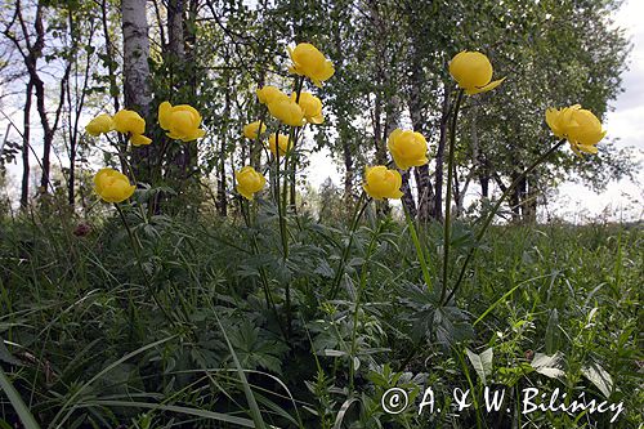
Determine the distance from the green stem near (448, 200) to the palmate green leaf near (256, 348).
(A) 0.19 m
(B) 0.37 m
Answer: (A)
